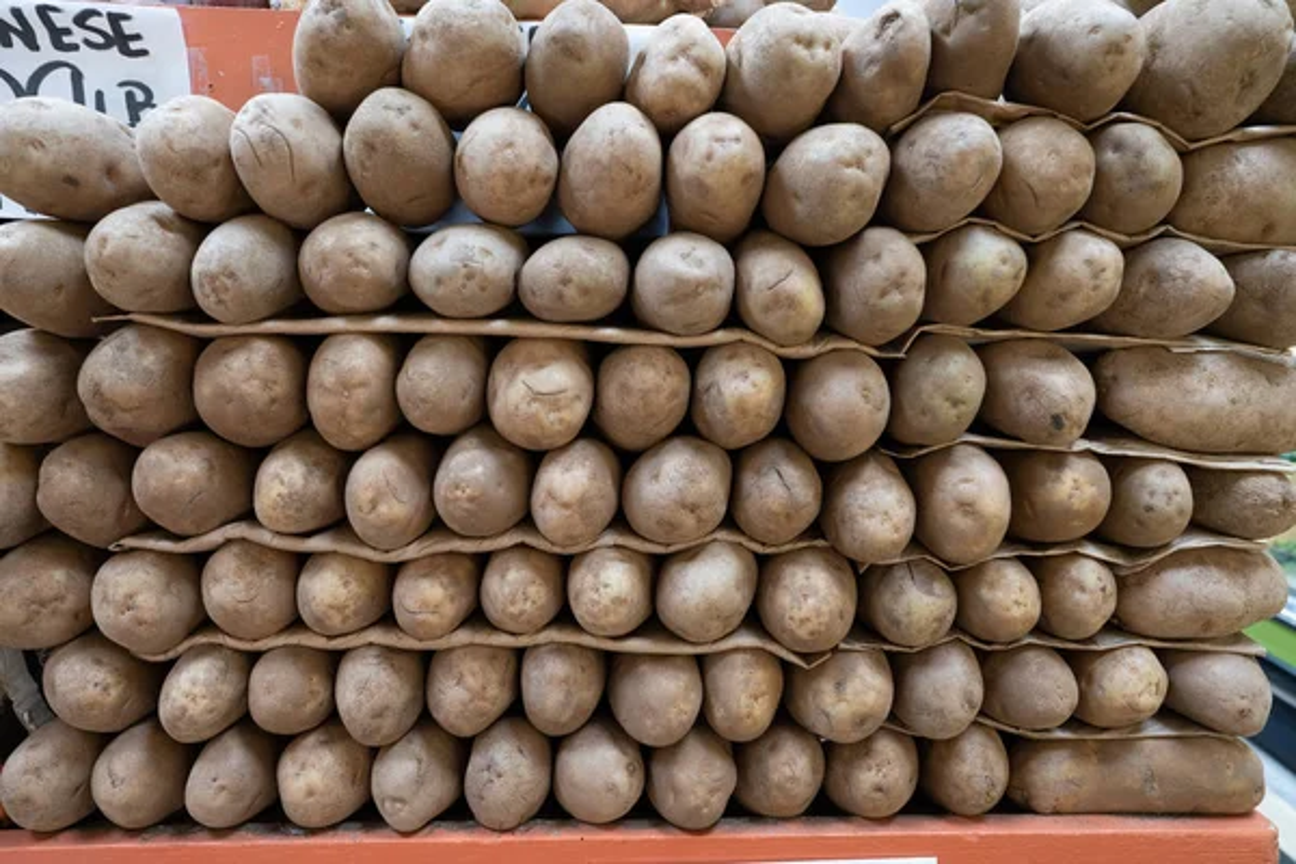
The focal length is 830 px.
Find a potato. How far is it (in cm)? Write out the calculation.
Position in the image: (1130, 772)
Edges: (1011, 776), (1262, 778)
Span in the image = √((1262 − 1011)² + (778 − 776)²) = 251 px
Physical span ≈ 14.5 cm
Depth = focal length × physical span ÷ span in the image = 830 × 14.5 ÷ 251 = 47.9 cm
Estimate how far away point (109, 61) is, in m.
0.487
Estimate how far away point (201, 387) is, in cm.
42.4
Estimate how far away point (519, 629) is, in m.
0.450
